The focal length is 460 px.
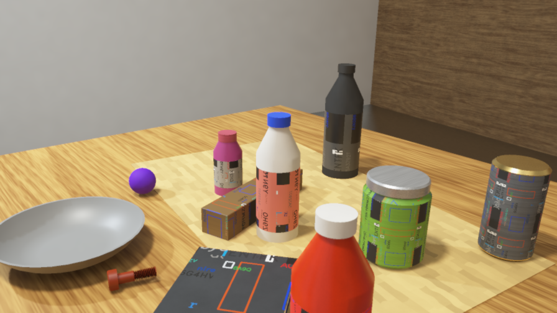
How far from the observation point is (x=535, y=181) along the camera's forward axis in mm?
533

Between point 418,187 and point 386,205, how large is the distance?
0.04 metres

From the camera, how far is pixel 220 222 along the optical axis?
60.8 centimetres

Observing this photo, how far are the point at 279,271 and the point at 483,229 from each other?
27.3cm

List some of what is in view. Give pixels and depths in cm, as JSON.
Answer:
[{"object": "bolt", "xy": [128, 276], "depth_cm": 50.8}, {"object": "bottle", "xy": [342, 126], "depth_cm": 79.1}]

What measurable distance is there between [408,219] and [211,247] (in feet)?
0.82

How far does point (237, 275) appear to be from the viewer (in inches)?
20.18

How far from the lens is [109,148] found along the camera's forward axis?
3.176ft

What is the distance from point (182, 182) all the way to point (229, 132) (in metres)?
0.14

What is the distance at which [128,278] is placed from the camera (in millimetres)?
508

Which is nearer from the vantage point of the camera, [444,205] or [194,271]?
[194,271]

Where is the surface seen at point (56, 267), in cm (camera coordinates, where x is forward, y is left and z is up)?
(49.4, 23.9, -12.0)

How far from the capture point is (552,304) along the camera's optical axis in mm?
497

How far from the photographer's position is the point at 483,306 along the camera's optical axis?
1.615ft

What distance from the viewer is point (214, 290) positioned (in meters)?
0.48

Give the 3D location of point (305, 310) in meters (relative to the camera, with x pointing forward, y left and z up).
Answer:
(0.327, -0.019, -0.110)

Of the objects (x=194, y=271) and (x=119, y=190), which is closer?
(x=194, y=271)

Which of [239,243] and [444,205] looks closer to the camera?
[239,243]
